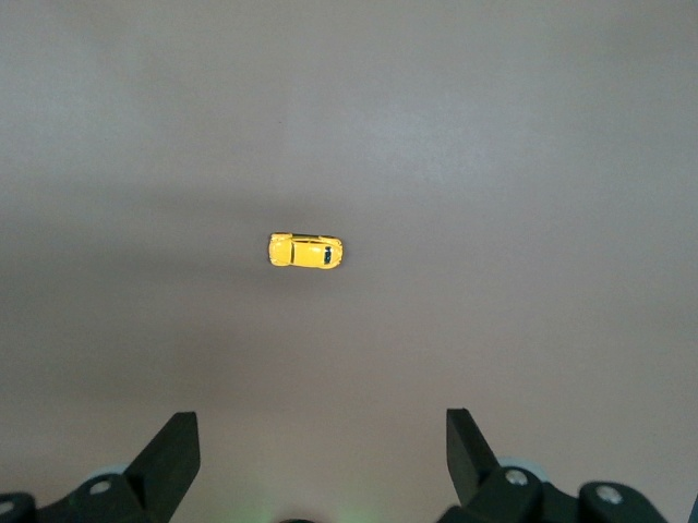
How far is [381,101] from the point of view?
1.903 ft

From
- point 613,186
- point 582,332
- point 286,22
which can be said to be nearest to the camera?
point 286,22

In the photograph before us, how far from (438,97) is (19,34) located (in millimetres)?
568

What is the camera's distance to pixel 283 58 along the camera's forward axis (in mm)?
567

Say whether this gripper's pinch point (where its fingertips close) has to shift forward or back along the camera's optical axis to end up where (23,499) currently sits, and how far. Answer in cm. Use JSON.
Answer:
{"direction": "back", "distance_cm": 5.9}

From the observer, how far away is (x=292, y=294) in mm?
640

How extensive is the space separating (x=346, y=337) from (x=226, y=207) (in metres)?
0.265

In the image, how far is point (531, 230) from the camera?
620 mm

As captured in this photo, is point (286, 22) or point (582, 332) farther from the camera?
point (582, 332)

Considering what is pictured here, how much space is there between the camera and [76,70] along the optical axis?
568mm

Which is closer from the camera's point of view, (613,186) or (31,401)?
(613,186)

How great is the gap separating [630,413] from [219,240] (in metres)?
0.716

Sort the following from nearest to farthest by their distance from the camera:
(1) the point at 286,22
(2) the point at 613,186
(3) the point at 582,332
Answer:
1. (1) the point at 286,22
2. (2) the point at 613,186
3. (3) the point at 582,332

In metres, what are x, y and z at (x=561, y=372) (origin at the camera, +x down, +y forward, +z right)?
(0.175, 0.671, 0.335)

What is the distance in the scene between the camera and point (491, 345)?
0.661 m

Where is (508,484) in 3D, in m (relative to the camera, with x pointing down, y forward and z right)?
(0.054, 0.102, 0.038)

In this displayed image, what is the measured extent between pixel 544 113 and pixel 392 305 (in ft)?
1.144

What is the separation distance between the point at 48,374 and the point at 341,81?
642mm

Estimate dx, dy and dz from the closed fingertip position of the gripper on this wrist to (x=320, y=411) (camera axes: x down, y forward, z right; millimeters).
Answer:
(181, 521, -40)

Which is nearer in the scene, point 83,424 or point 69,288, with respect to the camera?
point 69,288

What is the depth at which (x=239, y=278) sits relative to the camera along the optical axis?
63.4 cm

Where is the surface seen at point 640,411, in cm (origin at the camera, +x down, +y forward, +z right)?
(24.4, 68.8, 47.6)

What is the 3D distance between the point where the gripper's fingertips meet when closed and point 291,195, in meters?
0.477

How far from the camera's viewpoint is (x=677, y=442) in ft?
2.298

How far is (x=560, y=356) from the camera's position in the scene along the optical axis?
26.21 inches

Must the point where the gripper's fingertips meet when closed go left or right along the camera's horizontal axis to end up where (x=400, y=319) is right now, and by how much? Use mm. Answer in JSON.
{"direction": "right", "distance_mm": 86}

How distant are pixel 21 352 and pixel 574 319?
86.8cm
